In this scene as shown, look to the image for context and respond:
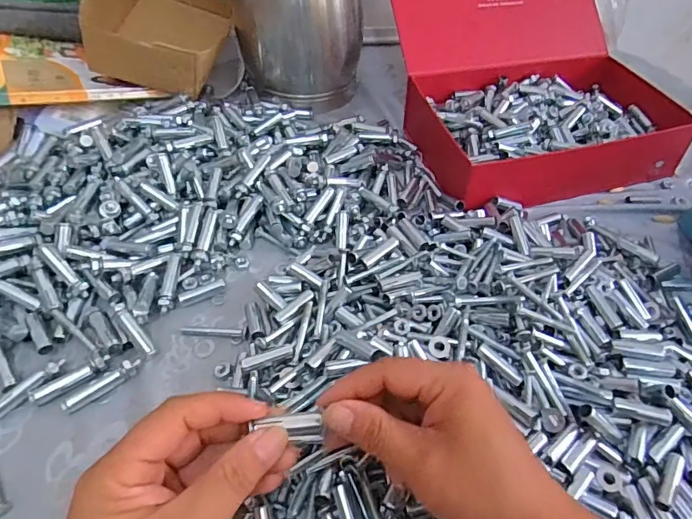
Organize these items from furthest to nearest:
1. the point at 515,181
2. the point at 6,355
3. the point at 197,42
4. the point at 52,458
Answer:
1. the point at 197,42
2. the point at 515,181
3. the point at 6,355
4. the point at 52,458

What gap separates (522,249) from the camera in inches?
16.94

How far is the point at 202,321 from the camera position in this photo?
43.3 cm

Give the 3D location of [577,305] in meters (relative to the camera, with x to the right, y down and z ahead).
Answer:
(0.192, 0.038, 0.386)

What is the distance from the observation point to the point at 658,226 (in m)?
0.504

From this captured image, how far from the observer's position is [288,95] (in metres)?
0.640

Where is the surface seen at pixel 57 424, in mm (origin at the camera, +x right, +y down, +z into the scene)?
(-205, 117, 381)

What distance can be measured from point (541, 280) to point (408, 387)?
185mm

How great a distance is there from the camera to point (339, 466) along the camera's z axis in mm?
335

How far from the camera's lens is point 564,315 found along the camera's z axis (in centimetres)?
38.0

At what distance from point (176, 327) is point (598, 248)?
16.04 inches

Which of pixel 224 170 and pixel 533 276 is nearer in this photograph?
pixel 533 276

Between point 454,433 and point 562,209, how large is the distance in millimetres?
348

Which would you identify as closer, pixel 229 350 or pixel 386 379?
pixel 386 379

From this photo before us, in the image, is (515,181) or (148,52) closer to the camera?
(515,181)

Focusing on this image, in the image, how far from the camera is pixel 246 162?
1.688ft

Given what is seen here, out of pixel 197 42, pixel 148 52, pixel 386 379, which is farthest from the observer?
pixel 197 42

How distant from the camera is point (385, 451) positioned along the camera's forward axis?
0.265 m

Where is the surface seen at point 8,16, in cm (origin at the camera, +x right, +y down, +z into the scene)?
(-40.6, -29.6, 61.1)

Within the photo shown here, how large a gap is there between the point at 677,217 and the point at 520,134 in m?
0.203

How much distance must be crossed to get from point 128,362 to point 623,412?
37.6 cm

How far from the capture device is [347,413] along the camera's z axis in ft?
0.916

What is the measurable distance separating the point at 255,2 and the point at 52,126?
270mm
